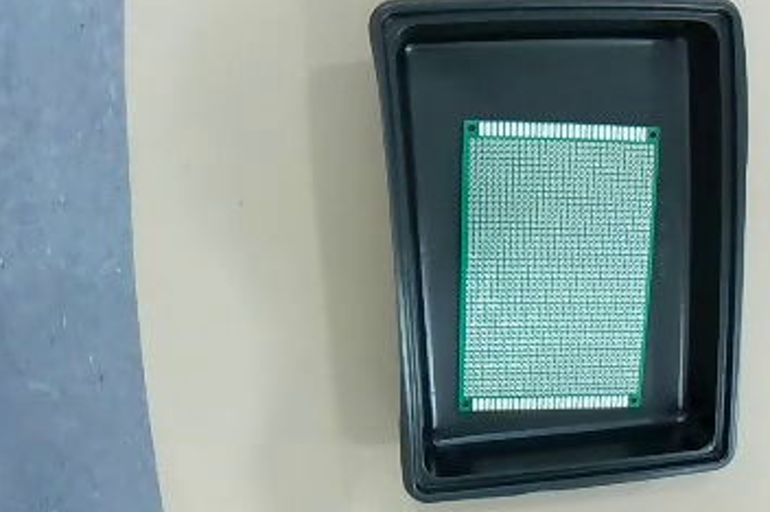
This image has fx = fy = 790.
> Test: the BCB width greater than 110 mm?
nope
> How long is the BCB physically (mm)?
At full length, the BCB measures close to 118 mm.
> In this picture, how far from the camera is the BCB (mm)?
The z-distance from the camera to the BCB is 315 mm.
